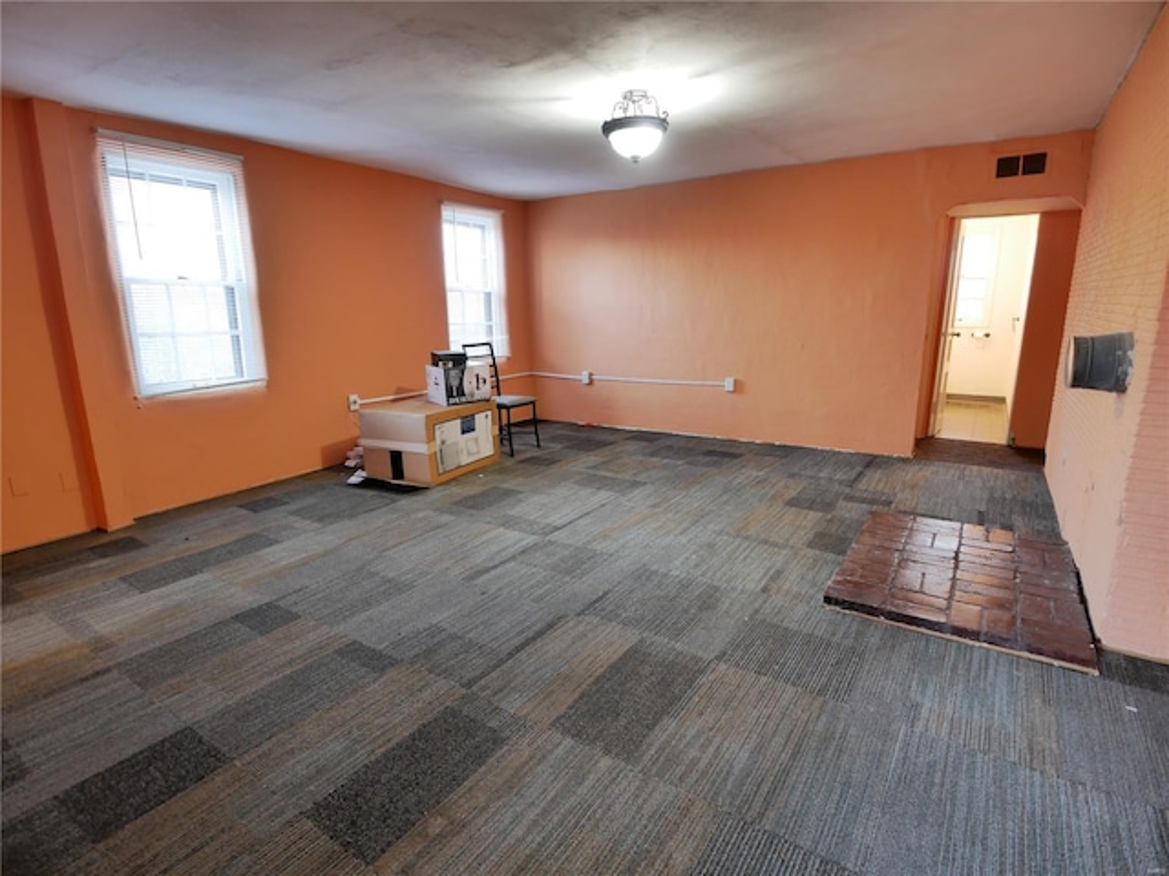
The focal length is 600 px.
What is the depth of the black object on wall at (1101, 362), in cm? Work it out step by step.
Edges: (1068, 362), (1133, 362)
Actual span: about 25.8 cm
Span in the image = 1133 - 1068 = 65 px
Depth = focal length * actual span / span in the image = 600 * 25.8 / 65 = 238.2 cm
